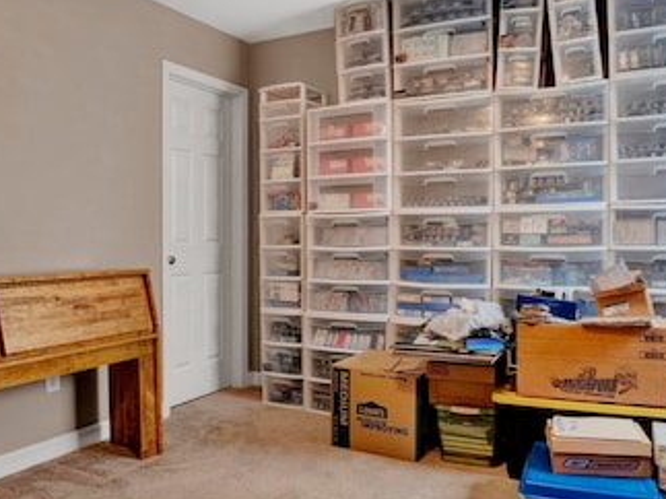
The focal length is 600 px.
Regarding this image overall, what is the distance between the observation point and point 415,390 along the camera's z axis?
2968mm

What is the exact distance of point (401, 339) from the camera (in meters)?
3.62

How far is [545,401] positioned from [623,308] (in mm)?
515

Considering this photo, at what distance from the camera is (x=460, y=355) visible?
2.85 m

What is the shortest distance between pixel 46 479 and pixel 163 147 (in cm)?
194

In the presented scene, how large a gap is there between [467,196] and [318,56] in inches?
60.5

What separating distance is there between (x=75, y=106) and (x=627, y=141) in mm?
2920

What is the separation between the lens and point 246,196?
14.4 ft

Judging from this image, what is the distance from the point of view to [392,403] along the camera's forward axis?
9.88 ft

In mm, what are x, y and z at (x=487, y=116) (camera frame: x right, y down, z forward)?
(884, -765, 3372)

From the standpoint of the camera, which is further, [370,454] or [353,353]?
[353,353]

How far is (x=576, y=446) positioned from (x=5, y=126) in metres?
2.86

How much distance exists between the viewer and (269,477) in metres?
2.77

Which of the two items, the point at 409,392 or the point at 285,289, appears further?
the point at 285,289

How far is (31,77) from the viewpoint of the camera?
294 cm

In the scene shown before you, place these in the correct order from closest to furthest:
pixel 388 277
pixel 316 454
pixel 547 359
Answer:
pixel 547 359
pixel 316 454
pixel 388 277

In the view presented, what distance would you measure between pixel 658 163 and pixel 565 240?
1.92 ft

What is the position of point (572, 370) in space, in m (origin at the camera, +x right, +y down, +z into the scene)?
(1.02, 0.51, 2.57)

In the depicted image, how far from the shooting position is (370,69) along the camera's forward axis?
3.64 m

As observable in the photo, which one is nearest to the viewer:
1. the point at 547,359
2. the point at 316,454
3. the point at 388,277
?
the point at 547,359

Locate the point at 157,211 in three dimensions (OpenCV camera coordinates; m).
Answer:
(-1.08, -0.24, 3.69)

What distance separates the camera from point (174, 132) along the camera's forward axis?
3907 millimetres

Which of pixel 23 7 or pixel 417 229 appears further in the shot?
pixel 417 229
